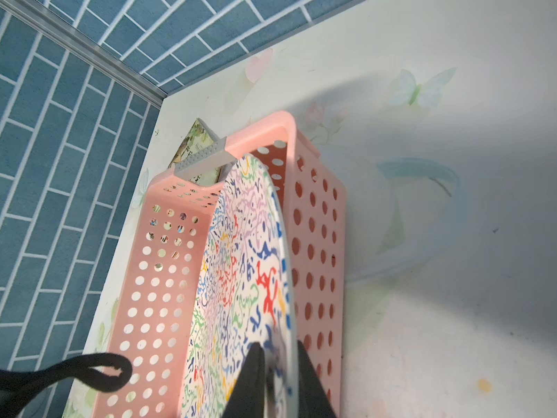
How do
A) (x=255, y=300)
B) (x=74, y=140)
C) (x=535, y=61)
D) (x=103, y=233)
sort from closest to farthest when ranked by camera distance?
(x=255, y=300) → (x=535, y=61) → (x=74, y=140) → (x=103, y=233)

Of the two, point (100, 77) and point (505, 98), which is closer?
point (505, 98)

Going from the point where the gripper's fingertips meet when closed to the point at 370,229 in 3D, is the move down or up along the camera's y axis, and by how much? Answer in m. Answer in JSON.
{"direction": "up", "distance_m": 0.039}

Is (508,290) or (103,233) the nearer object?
(508,290)

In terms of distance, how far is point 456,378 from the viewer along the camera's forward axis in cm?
13.5

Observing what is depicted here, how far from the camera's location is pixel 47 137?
0.443m

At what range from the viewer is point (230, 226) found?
170 mm

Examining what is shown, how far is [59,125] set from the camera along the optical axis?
45.4 cm

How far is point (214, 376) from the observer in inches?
6.15

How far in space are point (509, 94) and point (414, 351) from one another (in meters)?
0.168

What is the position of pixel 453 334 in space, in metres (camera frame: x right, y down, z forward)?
(0.103, 0.070, 0.141)

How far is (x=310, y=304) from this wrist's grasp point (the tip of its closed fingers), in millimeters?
48

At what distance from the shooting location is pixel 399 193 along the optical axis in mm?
182

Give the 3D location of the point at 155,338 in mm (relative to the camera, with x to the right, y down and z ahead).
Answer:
(-143, 140, 263)

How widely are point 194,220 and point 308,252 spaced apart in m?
0.203

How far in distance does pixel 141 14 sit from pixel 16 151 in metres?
0.323

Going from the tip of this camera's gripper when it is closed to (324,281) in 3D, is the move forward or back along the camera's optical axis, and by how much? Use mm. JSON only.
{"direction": "forward", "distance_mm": 60}

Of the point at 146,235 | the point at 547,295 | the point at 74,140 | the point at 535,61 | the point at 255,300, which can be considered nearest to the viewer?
the point at 255,300

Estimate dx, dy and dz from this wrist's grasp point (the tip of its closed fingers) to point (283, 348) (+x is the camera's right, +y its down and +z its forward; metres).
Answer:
(0.005, -0.013, -0.022)

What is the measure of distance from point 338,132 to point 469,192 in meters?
0.116

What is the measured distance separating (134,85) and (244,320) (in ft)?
2.000

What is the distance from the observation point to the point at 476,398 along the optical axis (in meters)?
0.128

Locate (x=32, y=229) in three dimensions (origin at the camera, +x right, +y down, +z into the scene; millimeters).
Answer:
(-477, 36, 433)

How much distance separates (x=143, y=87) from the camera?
0.545m

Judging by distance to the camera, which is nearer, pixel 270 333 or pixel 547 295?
pixel 270 333

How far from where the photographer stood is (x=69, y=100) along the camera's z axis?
1.526ft

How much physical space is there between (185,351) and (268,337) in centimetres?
25.5
